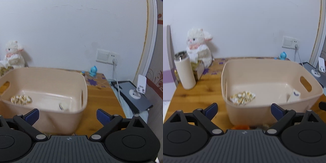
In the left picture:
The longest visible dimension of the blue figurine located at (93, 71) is 8 cm.
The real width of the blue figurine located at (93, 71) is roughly 5 cm.
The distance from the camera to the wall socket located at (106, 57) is 61 cm.
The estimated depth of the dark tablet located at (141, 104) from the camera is 46 cm.
